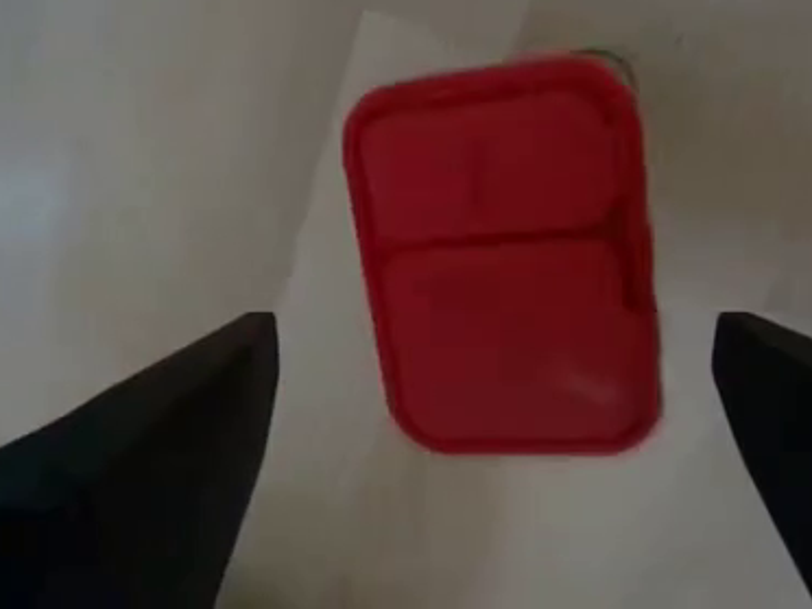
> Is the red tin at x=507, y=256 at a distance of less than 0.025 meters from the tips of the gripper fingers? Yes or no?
yes
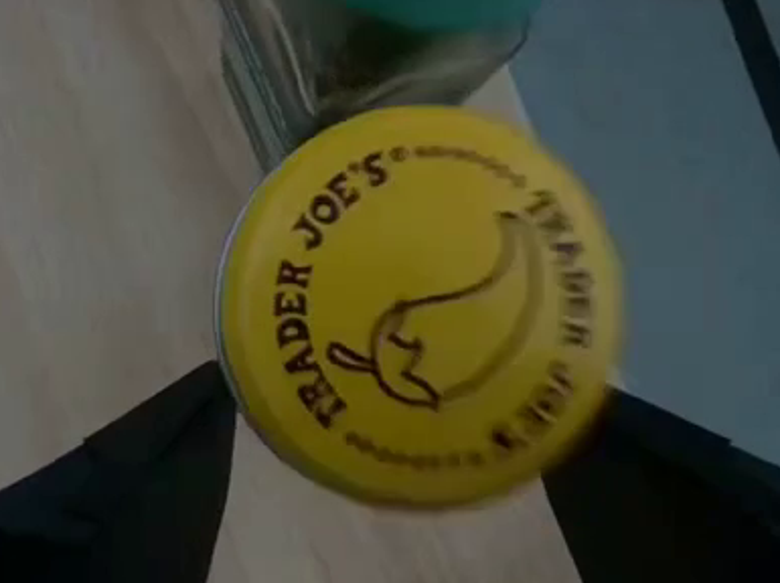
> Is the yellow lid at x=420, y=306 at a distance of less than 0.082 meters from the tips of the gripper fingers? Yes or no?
yes
